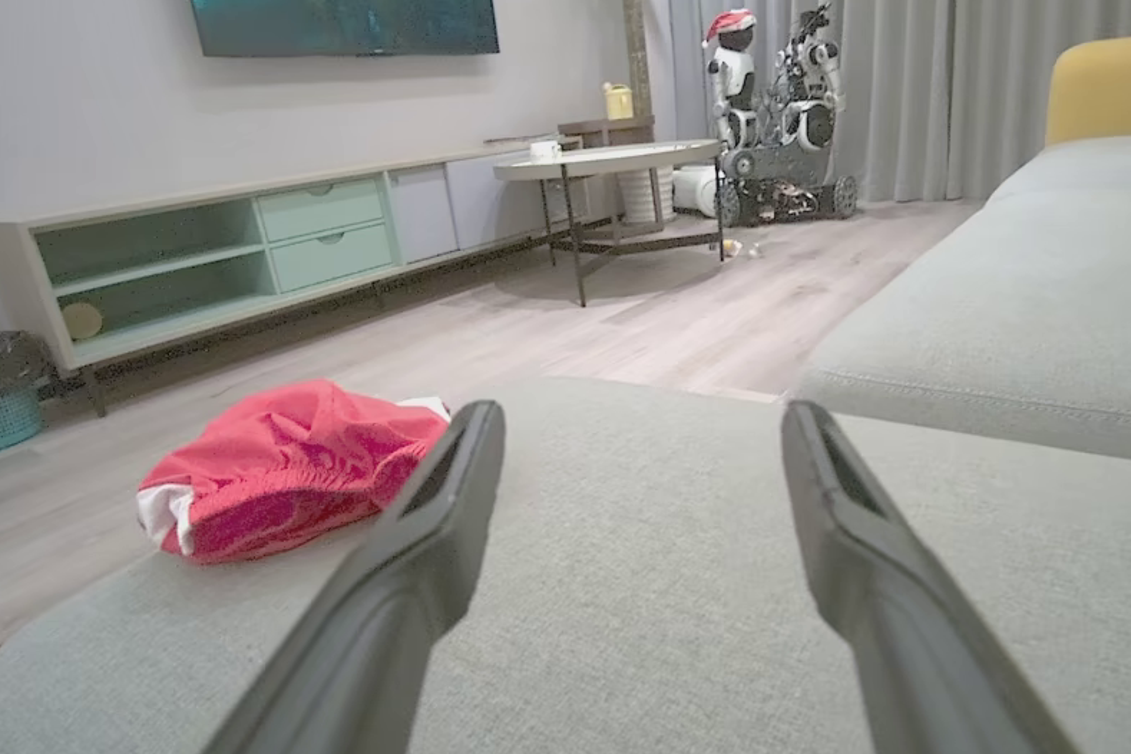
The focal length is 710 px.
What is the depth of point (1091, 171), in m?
1.676
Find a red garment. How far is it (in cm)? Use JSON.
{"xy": [304, 459], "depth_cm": 42.0}
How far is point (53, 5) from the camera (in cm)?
174.7
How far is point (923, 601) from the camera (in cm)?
7.0
